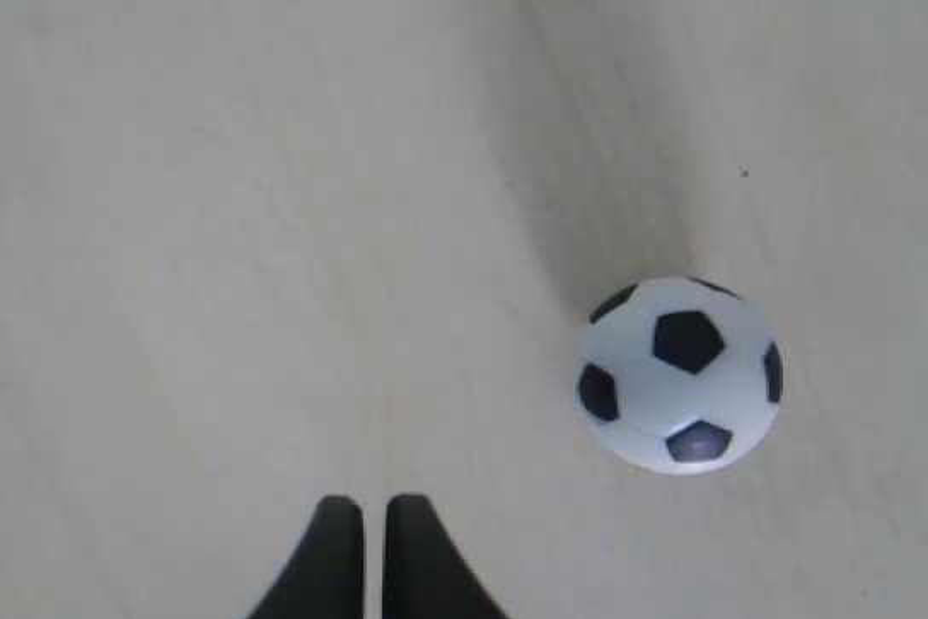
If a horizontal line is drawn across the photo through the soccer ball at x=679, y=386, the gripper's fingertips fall below it.
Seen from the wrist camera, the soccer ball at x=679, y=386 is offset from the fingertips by 5 centimetres to the right.
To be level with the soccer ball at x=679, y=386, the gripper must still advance 2 centimetres.
